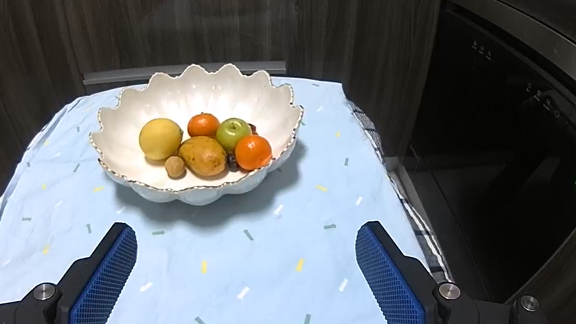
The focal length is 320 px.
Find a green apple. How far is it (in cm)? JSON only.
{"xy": [234, 130], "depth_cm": 41.3}
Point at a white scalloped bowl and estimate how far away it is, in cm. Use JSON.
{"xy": [225, 93], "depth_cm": 52.0}
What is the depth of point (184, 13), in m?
0.731
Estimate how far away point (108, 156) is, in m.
0.379
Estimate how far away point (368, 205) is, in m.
0.350
